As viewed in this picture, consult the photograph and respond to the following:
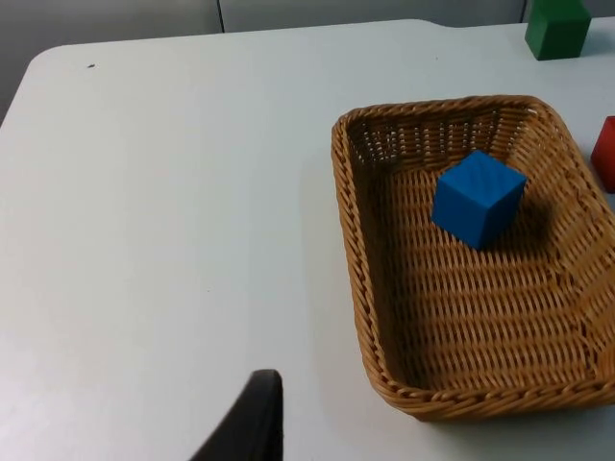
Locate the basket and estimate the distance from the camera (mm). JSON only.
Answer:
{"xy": [350, 221], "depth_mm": 452}

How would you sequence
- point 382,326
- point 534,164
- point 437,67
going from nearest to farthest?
point 382,326 → point 534,164 → point 437,67

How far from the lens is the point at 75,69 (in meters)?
0.733

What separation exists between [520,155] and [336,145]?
0.175m

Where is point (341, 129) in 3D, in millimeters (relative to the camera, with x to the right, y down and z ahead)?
(27, -99, 522)

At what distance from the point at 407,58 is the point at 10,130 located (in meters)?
0.461

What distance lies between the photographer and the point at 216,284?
19.64 inches

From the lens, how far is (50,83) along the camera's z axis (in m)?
0.716

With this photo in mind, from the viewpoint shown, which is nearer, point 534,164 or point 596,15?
point 534,164

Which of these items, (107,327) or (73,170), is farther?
(73,170)

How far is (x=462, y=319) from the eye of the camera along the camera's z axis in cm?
45.4

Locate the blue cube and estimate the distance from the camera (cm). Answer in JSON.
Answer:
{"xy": [478, 198], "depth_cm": 45.9}

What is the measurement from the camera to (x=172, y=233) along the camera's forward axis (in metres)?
0.541

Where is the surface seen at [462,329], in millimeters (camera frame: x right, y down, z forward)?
(115, 67, 448)

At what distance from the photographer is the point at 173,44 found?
75.9cm

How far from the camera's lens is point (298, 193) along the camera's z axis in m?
0.566

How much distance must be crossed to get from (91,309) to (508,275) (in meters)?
0.342

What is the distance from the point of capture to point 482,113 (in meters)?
0.540

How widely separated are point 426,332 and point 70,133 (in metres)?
0.445
